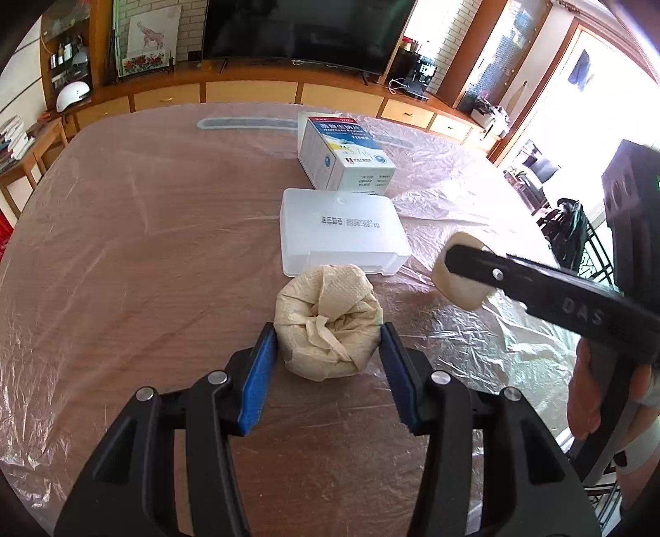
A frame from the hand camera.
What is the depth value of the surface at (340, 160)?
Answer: The z-distance from the camera to the surface at (340, 160) is 160 mm.
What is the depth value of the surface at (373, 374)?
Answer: The z-distance from the camera to the surface at (373, 374) is 131 mm.
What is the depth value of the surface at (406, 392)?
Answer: The z-distance from the camera to the surface at (406, 392) is 74 mm.
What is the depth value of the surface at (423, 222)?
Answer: The z-distance from the camera to the surface at (423, 222) is 209 mm.
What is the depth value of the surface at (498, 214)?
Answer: The z-distance from the camera to the surface at (498, 214) is 269 mm.
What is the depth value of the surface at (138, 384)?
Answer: The z-distance from the camera to the surface at (138, 384) is 94 mm.
